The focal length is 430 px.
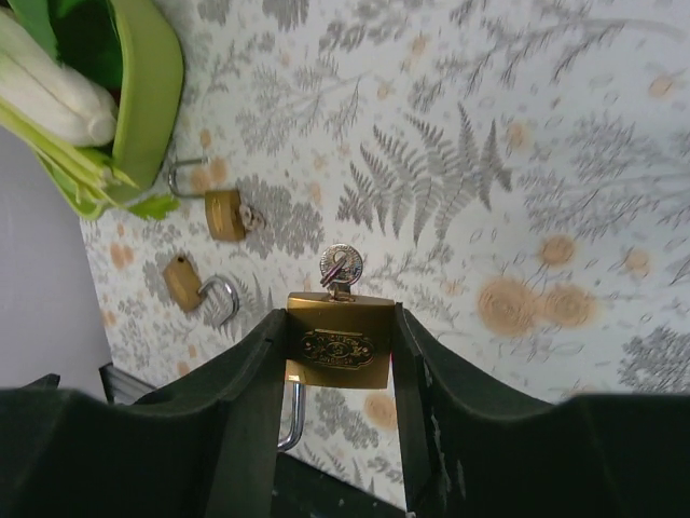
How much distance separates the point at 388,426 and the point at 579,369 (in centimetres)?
19.1

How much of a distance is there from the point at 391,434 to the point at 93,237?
23.62 inches

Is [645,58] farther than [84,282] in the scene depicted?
No

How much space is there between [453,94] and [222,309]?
374mm

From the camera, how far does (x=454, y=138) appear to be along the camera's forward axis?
0.302 m

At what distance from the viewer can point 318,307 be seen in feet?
0.462

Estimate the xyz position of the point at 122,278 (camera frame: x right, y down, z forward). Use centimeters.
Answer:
(-36.4, 2.5, 68.7)

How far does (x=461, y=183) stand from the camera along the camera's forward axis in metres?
0.307

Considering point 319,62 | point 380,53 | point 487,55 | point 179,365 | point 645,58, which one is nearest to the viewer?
point 645,58

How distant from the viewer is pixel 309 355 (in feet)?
0.474

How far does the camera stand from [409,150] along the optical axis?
0.325 meters

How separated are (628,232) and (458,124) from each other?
0.128m

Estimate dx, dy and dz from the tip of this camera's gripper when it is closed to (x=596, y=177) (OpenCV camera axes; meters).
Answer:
(0.154, -0.071, 0.106)

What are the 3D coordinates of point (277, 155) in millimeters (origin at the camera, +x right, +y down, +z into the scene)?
(-66, -104, 410)

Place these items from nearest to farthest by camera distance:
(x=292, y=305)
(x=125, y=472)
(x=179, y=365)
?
(x=125, y=472) → (x=292, y=305) → (x=179, y=365)

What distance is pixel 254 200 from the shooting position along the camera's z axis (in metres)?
0.445

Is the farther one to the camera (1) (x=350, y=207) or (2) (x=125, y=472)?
(1) (x=350, y=207)

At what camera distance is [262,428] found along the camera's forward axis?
3.67 inches

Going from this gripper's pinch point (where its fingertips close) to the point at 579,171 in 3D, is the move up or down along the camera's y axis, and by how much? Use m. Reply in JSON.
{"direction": "up", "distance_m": 0.076}

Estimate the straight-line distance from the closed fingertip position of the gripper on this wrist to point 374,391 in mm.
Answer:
283

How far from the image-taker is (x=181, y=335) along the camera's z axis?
0.612m

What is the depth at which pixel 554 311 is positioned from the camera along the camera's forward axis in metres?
0.290

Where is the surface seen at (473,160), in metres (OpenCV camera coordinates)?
(0.090, -0.073, 0.297)

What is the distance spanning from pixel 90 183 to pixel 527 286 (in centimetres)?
42.9

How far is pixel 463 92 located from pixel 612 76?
0.292 feet

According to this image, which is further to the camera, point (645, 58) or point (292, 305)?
point (645, 58)

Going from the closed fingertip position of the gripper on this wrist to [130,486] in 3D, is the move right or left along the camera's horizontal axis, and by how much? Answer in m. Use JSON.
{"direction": "left", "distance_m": 0.021}
